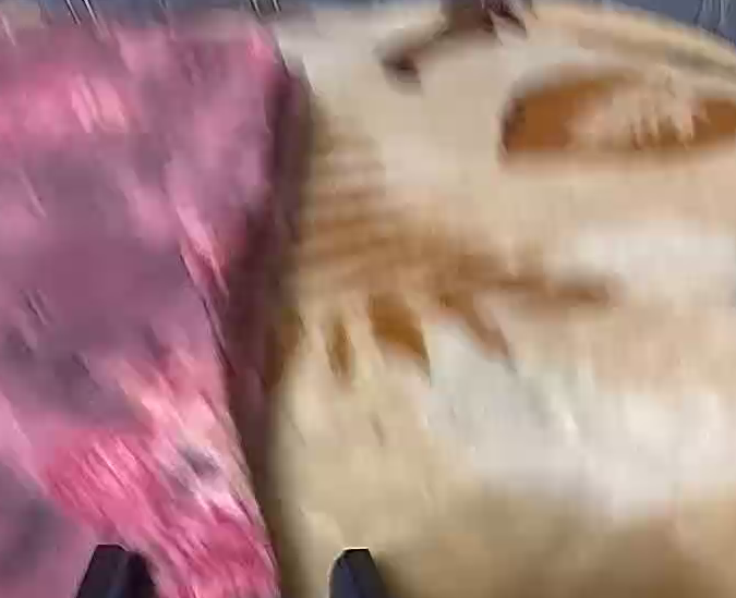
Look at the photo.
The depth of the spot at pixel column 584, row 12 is 396 mm.
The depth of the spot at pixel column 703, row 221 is 221 mm.
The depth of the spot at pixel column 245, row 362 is 144 mm.
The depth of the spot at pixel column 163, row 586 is 108 mm.
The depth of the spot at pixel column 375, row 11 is 415 mm.
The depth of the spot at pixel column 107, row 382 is 126 mm.
